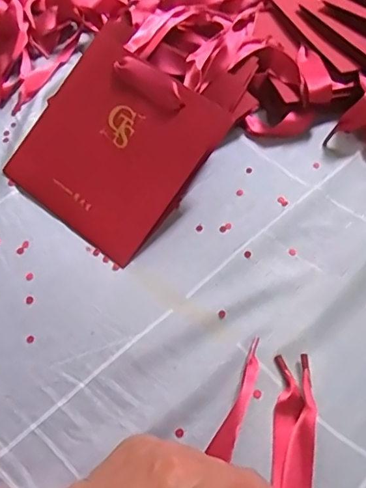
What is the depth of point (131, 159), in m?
0.379
